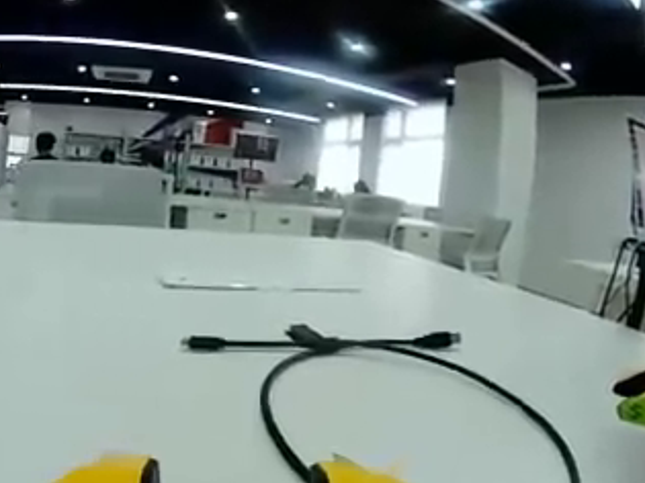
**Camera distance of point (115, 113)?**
5.51 m

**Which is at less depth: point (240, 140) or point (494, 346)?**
point (494, 346)

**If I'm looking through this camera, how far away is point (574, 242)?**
4.80 m

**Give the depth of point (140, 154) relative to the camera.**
5.78 m

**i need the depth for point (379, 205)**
2.92 m

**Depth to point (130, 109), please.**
5.59 m

